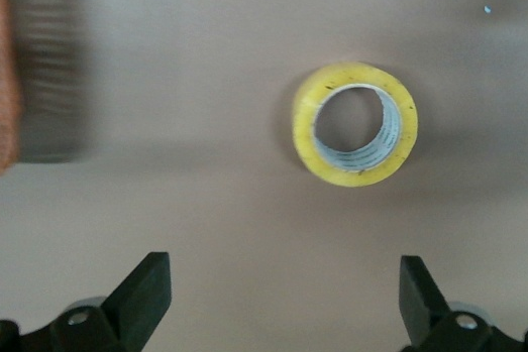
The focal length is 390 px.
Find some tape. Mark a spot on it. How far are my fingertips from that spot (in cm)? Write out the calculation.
Where the fingertips would meet: at (285, 276), depth ≈ 16.4 cm
Tape: at (368, 164), depth ≈ 36.2 cm
Forward = object depth - fingertip depth = 36.2 - 16.4 = 19.8 cm
Right of the fingertips ≈ 6.5 cm
Down from the fingertips ≈ -2.9 cm
Total distance = √(forward² + right² + down²) = √(19.8² + 6.5² + (-2.9)²) = 21.0 cm
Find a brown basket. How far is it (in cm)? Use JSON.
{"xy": [0, 84], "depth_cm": 28.6}
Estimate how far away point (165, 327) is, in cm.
43.4
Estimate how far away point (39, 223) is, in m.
0.387
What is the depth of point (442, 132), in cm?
40.0
